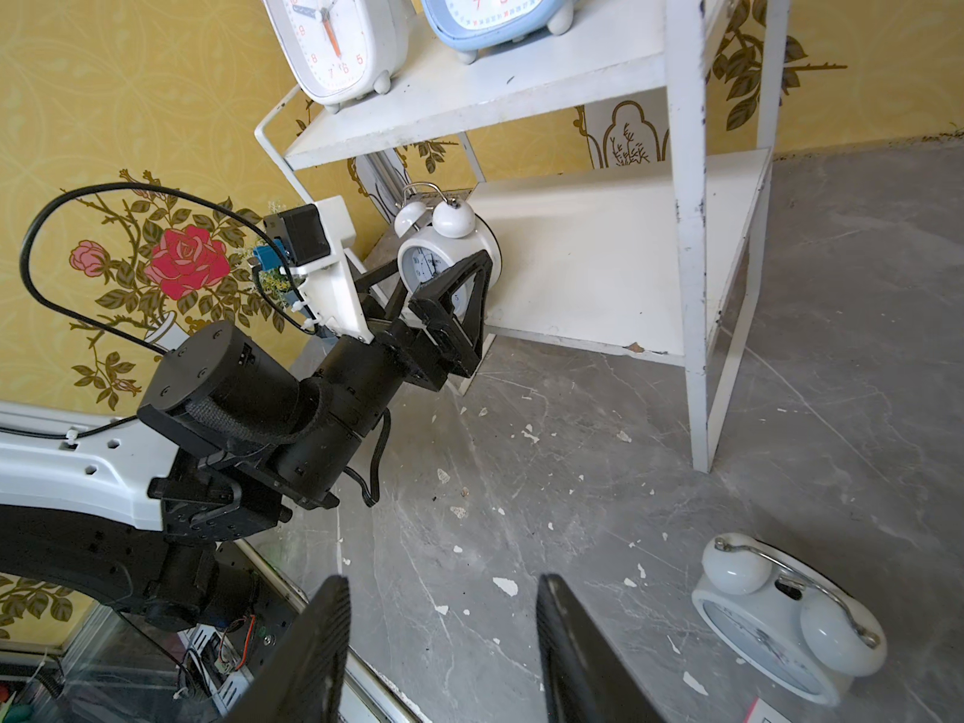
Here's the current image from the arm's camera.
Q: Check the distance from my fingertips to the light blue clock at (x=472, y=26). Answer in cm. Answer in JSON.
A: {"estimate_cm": 24.7}
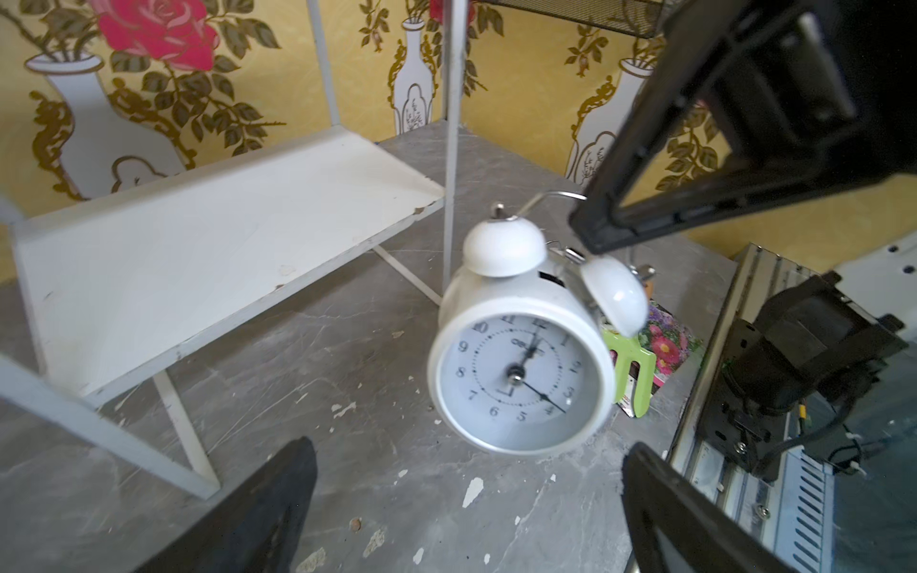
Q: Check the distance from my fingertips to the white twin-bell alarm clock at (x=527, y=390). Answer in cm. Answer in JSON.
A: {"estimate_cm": 5.5}
